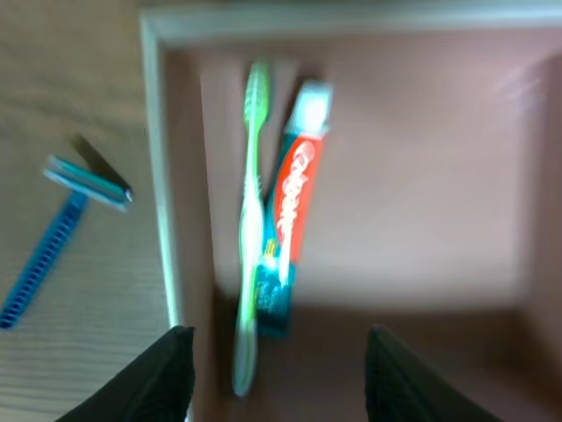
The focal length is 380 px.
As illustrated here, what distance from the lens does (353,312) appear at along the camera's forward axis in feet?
0.763

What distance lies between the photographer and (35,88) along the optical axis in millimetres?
203

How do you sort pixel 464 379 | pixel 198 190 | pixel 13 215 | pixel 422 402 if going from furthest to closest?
pixel 464 379 > pixel 13 215 > pixel 198 190 > pixel 422 402

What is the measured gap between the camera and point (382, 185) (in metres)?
0.218

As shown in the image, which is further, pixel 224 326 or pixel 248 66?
pixel 224 326

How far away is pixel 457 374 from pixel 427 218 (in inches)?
4.05

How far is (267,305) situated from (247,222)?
0.162ft

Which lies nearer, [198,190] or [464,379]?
[198,190]

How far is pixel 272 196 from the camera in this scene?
0.199 meters

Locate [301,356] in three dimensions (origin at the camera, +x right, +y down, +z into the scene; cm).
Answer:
(1.3, 9.1, 23.7)

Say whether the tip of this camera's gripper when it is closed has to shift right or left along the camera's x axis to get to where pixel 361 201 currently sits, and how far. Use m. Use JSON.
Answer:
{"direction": "right", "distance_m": 0.049}

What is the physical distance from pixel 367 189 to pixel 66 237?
176 mm

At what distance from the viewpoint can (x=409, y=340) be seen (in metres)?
0.237

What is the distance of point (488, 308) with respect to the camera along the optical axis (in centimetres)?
23.4

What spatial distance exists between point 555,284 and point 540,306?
0.020 meters

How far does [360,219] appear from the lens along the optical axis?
0.727ft

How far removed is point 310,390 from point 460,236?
13.1cm

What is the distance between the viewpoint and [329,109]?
20.9cm

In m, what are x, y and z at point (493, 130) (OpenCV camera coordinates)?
(0.118, -0.045, 0.214)

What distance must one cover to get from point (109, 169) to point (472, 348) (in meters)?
0.244

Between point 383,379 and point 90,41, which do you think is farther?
point 90,41

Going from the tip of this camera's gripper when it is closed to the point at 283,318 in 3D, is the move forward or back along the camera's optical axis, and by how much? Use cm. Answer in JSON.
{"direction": "forward", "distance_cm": 12.5}

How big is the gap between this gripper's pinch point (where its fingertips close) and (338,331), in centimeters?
15.0

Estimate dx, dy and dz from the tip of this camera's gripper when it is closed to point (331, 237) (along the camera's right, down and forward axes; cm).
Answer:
(3.3, -1.9, 12.8)

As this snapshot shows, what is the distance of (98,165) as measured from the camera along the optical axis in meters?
0.212

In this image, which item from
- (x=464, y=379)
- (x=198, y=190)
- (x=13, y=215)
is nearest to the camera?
(x=198, y=190)

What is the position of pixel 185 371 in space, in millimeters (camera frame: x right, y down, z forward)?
(-23, 39, 91)
